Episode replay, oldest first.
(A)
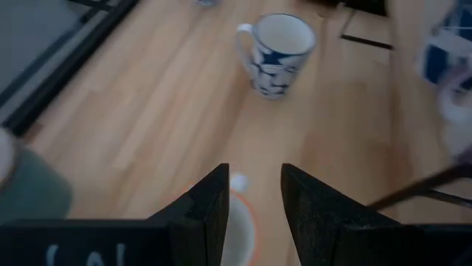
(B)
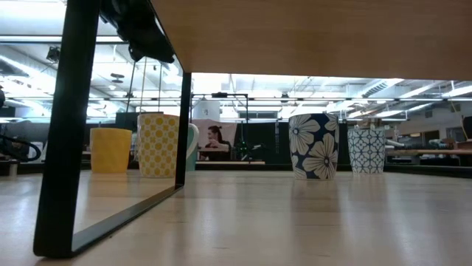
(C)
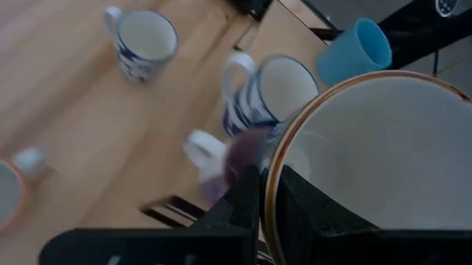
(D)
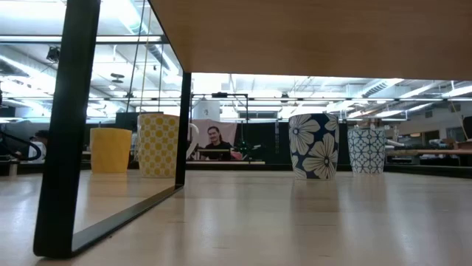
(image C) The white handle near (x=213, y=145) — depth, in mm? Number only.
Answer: 248
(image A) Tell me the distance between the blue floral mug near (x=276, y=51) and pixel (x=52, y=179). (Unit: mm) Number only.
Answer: 298
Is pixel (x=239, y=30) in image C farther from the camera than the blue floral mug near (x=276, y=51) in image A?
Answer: Yep
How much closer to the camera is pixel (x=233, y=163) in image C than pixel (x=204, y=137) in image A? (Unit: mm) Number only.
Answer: 126
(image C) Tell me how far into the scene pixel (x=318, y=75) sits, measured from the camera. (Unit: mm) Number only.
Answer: 484
